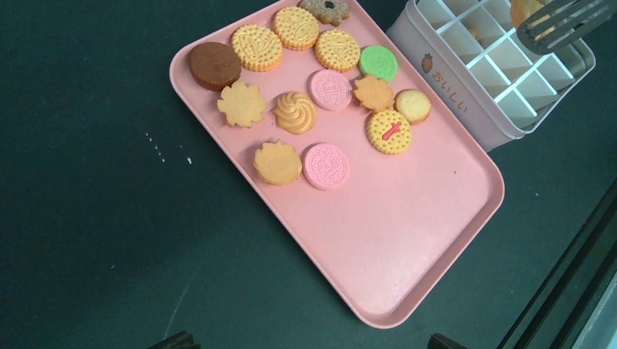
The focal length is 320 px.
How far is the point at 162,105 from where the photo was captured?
273mm

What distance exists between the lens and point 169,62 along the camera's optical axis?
286 millimetres

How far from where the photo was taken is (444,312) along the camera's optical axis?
29.0 cm

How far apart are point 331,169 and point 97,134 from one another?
197 mm

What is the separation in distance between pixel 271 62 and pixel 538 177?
0.33m

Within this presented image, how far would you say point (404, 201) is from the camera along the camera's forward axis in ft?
1.01

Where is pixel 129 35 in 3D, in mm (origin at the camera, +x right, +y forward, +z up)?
(-163, 283, 128)

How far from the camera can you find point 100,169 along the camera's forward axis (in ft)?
0.81

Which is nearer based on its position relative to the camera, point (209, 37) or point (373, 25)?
point (209, 37)

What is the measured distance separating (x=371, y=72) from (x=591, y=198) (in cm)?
31.4

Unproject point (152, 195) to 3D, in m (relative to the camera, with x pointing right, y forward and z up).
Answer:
(-0.127, 0.252, -0.015)

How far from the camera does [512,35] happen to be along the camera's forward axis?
0.34m

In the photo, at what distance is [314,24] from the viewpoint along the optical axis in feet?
1.06

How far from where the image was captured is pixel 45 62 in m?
0.26

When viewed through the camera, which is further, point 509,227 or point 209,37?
point 509,227

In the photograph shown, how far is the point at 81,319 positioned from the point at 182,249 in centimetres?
7.9

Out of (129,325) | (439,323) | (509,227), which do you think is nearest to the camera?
(129,325)

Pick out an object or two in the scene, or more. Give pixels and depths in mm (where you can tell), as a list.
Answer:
- cookies (331, 89): 313 mm
- orange cookie (525, 10)
- divided box (466, 87): 318 mm
- pink tray (407, 240): 298 mm
- tabletop (87, 182): 243 mm
